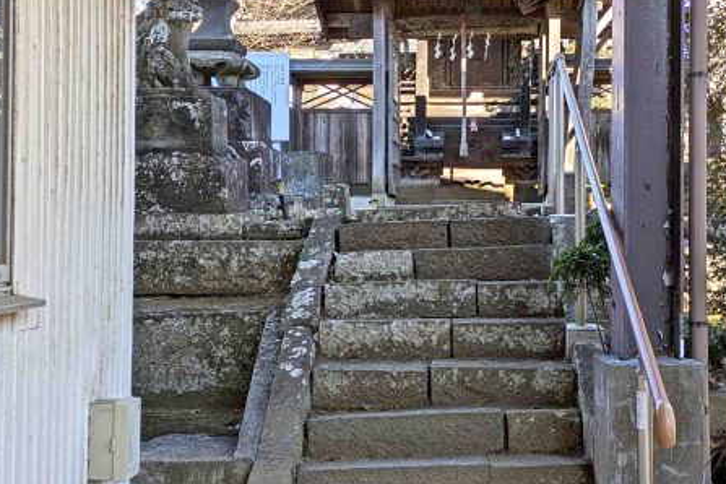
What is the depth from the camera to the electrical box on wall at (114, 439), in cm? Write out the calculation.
Edges: (114, 398), (113, 483)
True size across the view: about 29.6 cm
Apparent size = sqrt((114 - 113)^2 + (483 - 398)^2) = 85 px
Focal length: about 880 px
Distance from the camera = focal length * true size / apparent size = 880 * 29.6 / 85 = 306.4 cm
